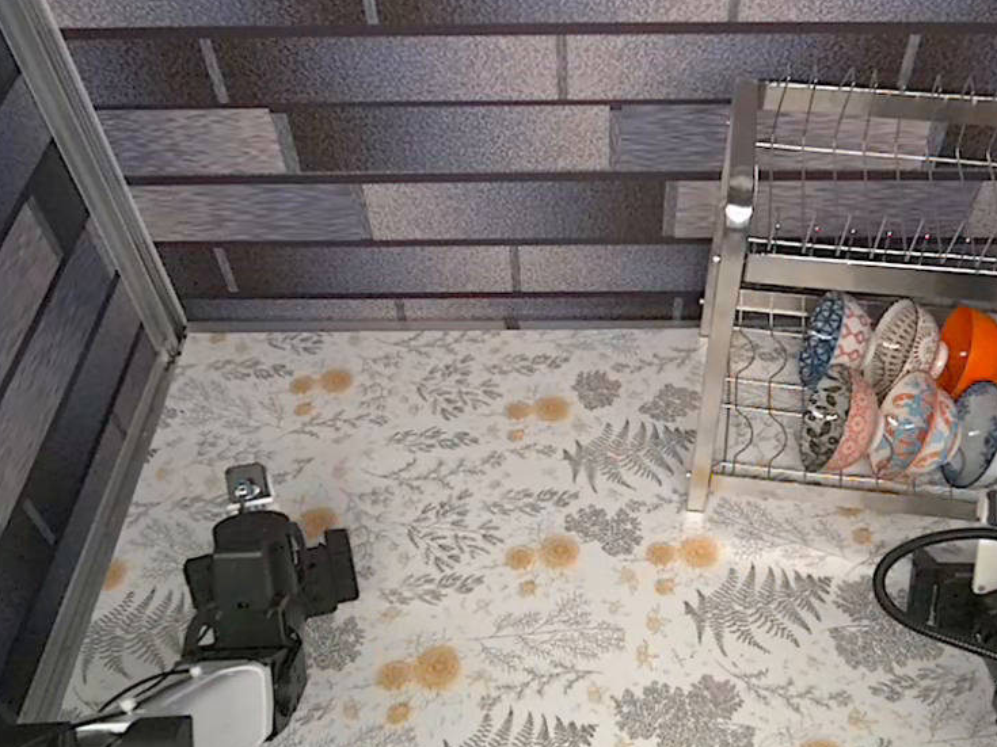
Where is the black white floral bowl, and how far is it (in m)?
(822, 404), 1.094 m
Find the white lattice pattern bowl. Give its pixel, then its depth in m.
(893, 338), 1.158 m
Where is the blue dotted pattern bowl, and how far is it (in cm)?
(826, 321), 116.1 cm
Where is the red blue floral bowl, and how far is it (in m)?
(916, 422), 1.076 m
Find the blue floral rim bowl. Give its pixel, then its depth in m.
(985, 438), 1.063 m
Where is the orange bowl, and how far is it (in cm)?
(975, 349), 106.1 cm
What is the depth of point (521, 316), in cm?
127.1
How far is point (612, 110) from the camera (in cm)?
105.2
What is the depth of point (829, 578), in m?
1.011
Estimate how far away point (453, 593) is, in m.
1.004
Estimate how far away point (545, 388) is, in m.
1.181
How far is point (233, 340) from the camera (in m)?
1.234
